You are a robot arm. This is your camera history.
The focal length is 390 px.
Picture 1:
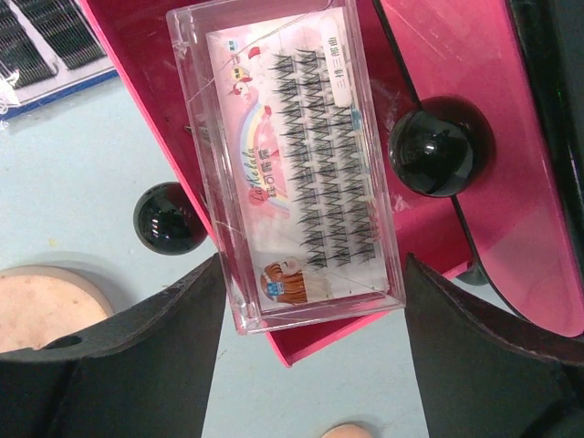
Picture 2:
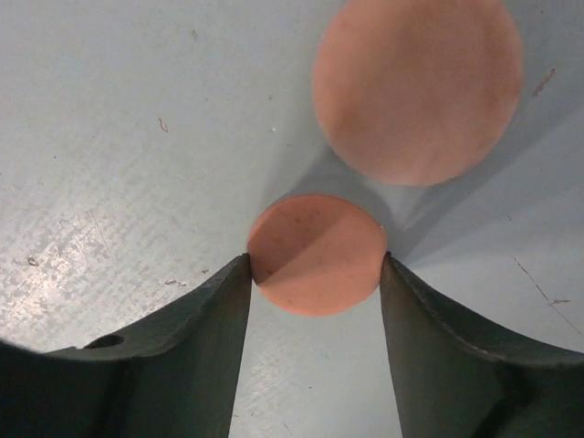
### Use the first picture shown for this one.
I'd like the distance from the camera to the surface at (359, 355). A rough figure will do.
0.32 m

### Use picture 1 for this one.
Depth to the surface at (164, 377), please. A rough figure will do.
0.09 m

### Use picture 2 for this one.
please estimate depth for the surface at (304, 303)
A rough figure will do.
0.15 m

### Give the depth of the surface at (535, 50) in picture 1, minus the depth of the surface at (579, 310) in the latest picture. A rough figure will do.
-0.07 m

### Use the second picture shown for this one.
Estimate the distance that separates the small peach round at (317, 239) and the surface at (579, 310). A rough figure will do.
0.11 m

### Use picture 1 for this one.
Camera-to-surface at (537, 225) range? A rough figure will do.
0.11 m

